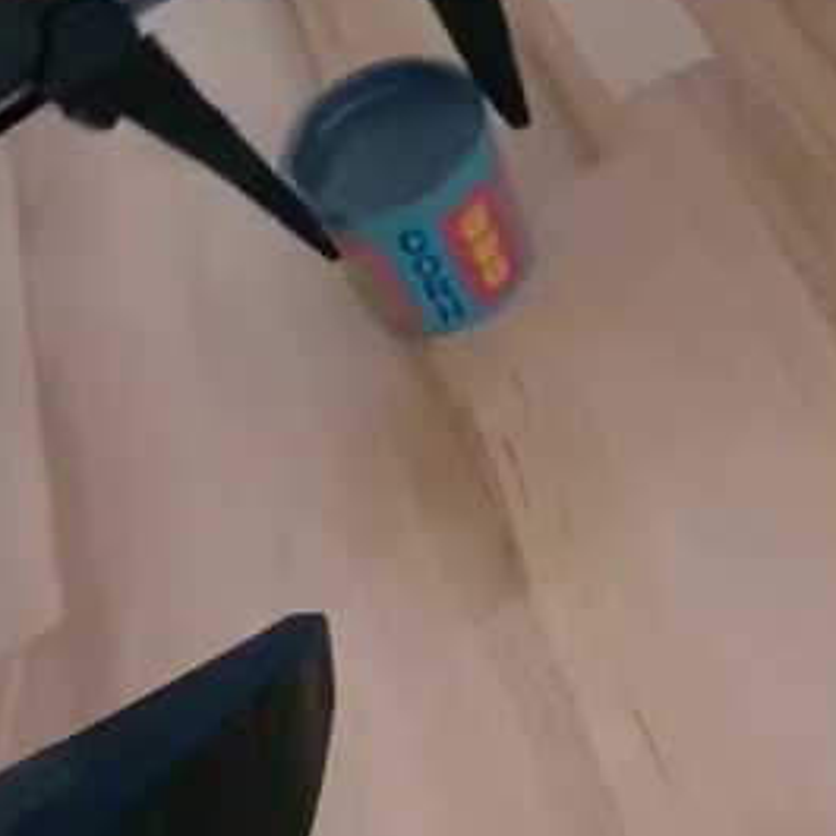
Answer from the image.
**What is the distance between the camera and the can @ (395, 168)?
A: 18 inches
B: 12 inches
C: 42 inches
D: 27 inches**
B

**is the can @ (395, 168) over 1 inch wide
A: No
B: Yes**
B

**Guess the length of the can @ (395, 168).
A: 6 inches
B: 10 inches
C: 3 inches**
C

